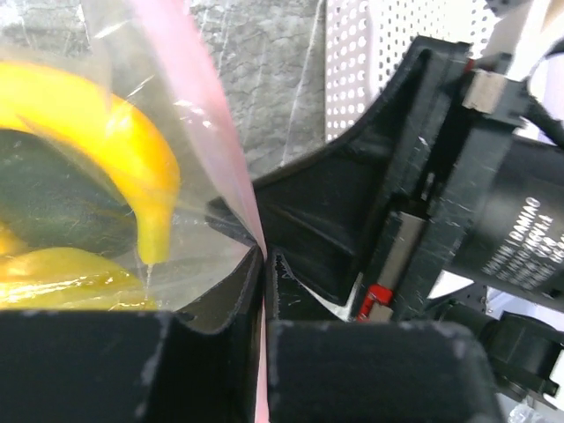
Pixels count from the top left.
For the fingers to line up with the banana near [54, 100], the hand should shift 10 centimetres to the left.
